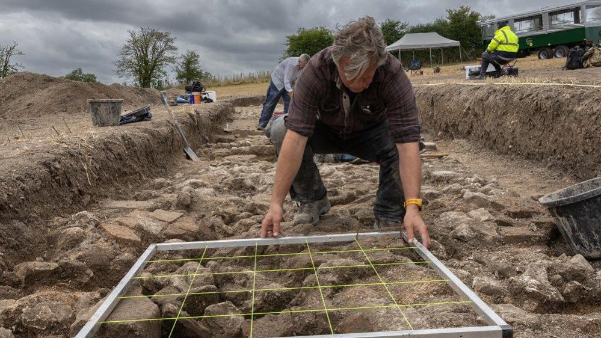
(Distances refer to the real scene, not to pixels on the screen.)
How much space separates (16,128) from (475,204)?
7.36m

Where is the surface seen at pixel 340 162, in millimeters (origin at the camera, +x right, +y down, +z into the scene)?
(549, -96, 6672)

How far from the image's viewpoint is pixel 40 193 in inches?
148

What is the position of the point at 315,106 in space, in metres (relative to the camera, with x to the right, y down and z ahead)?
(0.09, -0.38, 2.93)

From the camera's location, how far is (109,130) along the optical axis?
629 cm

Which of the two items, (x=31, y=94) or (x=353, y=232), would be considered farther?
(x=31, y=94)

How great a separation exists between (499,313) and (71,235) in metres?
2.79

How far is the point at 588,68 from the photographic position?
1194 centimetres

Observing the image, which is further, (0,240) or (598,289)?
(0,240)

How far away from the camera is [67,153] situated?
171 inches

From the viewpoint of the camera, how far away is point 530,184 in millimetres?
4957

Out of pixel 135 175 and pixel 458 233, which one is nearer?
pixel 458 233

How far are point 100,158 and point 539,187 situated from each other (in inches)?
173

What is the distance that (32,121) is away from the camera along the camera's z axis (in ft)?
30.3

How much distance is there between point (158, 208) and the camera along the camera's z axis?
4.31m

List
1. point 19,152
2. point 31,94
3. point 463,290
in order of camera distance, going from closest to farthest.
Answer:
1. point 463,290
2. point 19,152
3. point 31,94

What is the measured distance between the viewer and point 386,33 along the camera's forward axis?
149ft

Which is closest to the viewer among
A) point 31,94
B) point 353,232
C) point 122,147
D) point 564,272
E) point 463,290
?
point 463,290

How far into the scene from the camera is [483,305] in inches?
81.3

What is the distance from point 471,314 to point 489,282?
45cm

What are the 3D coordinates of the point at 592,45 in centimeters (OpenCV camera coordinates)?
(926, -392, 1530)

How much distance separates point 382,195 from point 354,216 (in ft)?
1.59

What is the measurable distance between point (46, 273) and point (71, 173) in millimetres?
1557
